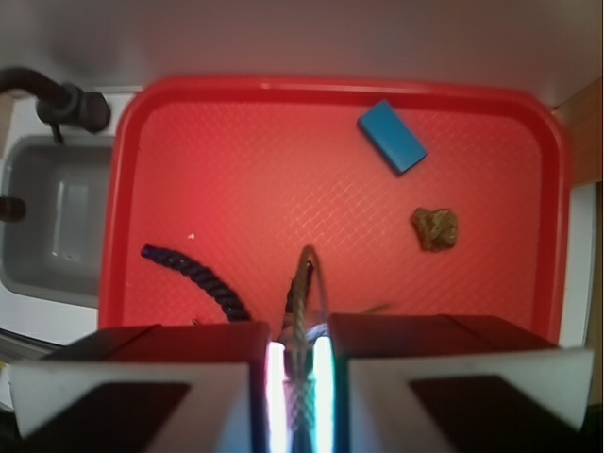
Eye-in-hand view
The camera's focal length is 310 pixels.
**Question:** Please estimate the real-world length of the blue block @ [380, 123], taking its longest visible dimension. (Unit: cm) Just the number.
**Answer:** 6.0

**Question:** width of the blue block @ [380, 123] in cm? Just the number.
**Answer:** 3.0

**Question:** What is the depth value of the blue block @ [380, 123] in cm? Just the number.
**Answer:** 26.6

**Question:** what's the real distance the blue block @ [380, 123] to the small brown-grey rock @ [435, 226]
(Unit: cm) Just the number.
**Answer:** 9.9

